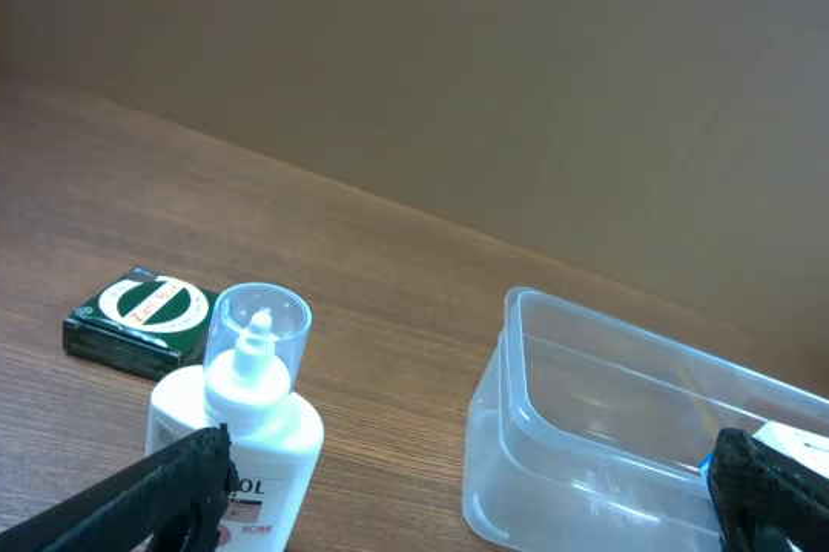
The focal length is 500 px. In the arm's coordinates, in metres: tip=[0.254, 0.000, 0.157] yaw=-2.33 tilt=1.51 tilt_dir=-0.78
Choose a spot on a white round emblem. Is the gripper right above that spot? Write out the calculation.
White round emblem: at (135, 313)
Going straight down, the gripper lands: below the image
Gap right in the image ~ -0.146 m
Gap up in the image ~ 0.167 m
Image right, in the arm's axes = (cos(yaw), sin(yaw)) = (cos(-2.33), sin(-2.33)) = (-0.688, -0.725)
Image up, in the arm's axes = (-sin(yaw), cos(yaw)) = (0.725, -0.688)
Move = gap right * image right + gap up * image up = -0.146 * (-0.688, -0.725) + 0.167 * (0.725, -0.688) = (0.222, -0.009) m
Target = tip + move = (0.254, 0.000) + (0.222, -0.009) = (0.476, -0.009) m
Distance to move = sqrt(0.222**2 + (-0.009)**2) = 0.222 m
Lined up (within 0.02 m)? 0.222 >= 0.02, so no
